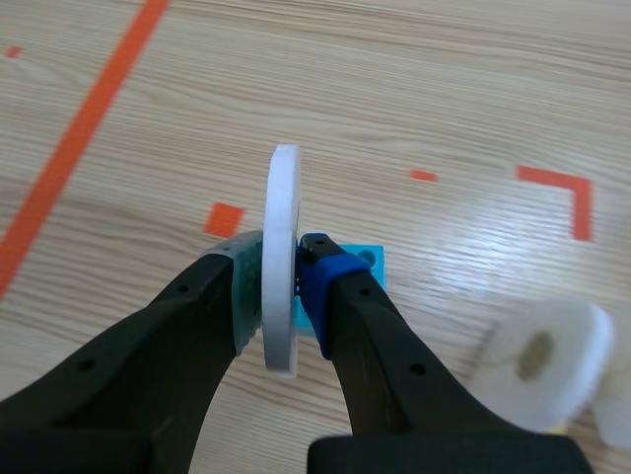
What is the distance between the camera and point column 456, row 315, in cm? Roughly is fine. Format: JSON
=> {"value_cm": 20}
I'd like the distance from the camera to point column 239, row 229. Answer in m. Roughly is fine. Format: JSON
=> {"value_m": 0.22}
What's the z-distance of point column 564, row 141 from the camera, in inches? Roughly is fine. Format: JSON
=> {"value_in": 9}
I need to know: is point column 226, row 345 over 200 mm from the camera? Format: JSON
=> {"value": false}
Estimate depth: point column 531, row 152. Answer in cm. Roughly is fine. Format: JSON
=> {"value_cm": 24}
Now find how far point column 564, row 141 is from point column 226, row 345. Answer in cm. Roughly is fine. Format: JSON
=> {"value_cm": 24}
